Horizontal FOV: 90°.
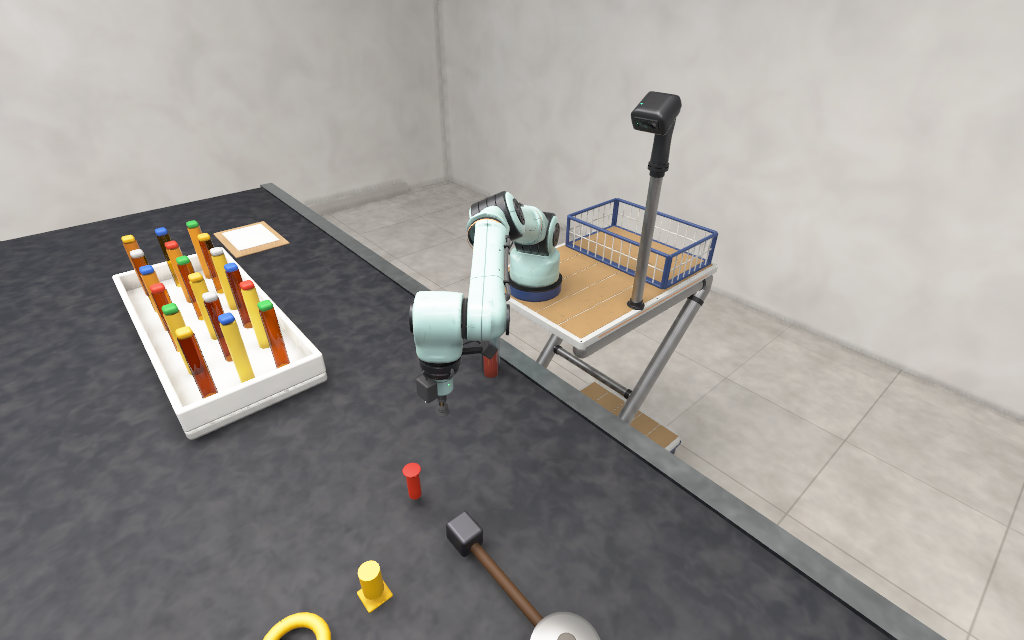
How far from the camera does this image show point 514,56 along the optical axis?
4.155m

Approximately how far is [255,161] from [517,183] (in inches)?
86.87

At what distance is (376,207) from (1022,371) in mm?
4599

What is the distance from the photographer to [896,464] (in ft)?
7.418

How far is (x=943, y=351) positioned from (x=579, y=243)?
2.185m

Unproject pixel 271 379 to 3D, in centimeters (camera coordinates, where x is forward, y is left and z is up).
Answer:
(125.2, 58.9, -14.6)

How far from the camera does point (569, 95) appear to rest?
3875mm

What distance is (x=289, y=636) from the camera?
83.5 cm

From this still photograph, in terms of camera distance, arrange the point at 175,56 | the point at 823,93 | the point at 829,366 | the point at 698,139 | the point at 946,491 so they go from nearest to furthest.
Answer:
the point at 946,491 < the point at 823,93 < the point at 829,366 < the point at 698,139 < the point at 175,56

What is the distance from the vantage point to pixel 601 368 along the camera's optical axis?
281.5 centimetres

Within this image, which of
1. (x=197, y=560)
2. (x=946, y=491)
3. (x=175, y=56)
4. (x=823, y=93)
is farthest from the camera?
(x=175, y=56)

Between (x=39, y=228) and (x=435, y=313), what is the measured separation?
13.635 feet

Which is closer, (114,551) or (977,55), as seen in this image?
(114,551)

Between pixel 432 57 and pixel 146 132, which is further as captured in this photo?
pixel 432 57

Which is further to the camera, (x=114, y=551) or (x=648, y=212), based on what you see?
(x=648, y=212)

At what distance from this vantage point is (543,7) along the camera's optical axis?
376.5 centimetres

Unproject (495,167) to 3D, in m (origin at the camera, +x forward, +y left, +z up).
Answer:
(4.843, 0.156, 1.445)

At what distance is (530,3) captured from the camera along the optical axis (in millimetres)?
3841

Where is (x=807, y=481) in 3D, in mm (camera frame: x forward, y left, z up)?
(2180, -1260, -689)

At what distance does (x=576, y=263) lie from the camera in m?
1.740

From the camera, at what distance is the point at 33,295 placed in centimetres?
173.6

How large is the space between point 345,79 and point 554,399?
4.104m

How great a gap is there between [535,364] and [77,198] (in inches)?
151.24
